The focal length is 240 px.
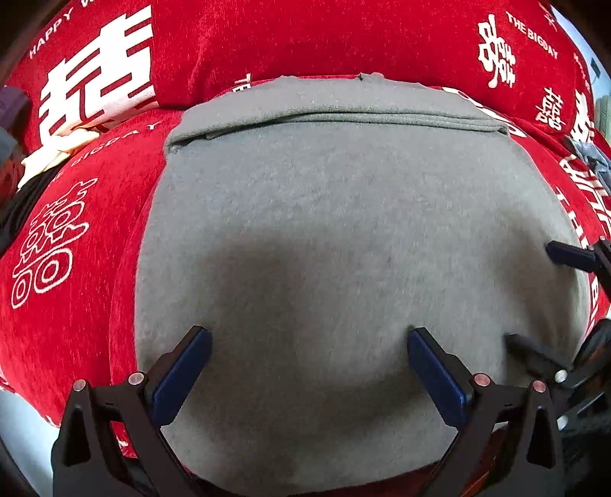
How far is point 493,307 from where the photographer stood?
104 millimetres

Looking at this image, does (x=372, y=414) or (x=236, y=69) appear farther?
(x=236, y=69)

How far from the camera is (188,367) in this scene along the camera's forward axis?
3.29 inches

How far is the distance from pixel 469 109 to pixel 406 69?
7.53 inches

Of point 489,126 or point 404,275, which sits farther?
point 489,126

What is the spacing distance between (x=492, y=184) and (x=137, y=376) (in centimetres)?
26.3

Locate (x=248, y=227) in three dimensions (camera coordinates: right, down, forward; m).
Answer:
(-0.035, -0.020, 0.136)

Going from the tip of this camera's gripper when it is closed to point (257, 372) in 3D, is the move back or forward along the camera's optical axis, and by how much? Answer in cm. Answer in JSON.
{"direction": "back", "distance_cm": 3.0}

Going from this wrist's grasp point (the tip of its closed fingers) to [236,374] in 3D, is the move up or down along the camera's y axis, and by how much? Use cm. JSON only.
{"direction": "down", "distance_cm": 2.0}

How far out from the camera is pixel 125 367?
0.113 metres

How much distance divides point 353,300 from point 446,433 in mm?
91

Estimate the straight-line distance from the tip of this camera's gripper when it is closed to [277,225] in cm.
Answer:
5.8

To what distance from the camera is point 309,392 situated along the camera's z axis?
0.316ft

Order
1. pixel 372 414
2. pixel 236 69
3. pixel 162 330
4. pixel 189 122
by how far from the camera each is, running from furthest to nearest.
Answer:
1. pixel 236 69
2. pixel 189 122
3. pixel 162 330
4. pixel 372 414

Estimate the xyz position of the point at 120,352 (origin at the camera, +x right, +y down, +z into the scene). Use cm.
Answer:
(-13.2, 6.5, 11.8)

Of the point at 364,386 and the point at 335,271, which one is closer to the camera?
the point at 364,386

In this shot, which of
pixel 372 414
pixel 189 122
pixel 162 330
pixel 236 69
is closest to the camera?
pixel 372 414

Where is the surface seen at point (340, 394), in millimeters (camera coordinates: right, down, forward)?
(15, 62, 95)

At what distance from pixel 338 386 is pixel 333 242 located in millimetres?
75

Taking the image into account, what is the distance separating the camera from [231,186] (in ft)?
0.503

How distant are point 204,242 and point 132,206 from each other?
149 mm

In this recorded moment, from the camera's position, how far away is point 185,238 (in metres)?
0.134

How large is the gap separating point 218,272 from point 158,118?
40.5 centimetres

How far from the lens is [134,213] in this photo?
0.194 metres

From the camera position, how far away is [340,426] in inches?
3.50

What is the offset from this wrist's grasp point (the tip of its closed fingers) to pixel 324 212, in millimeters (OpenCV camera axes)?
(11, -63, 8)

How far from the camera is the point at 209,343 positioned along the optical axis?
0.105 metres
